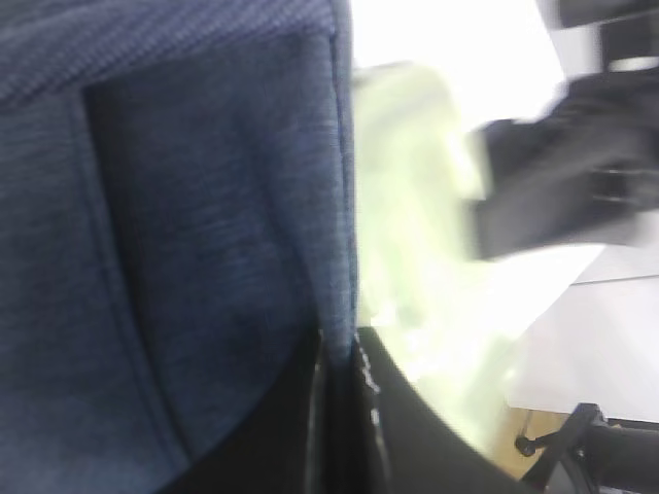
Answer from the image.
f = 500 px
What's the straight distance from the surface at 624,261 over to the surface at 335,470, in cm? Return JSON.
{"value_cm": 81.4}
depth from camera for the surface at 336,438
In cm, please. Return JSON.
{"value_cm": 9.9}
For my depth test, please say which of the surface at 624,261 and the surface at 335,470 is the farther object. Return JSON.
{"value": "surface at 624,261"}
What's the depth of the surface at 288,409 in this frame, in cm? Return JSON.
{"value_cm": 8.1}
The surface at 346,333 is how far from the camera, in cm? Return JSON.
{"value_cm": 10.9}
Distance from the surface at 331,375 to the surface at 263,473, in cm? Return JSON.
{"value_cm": 4.0}
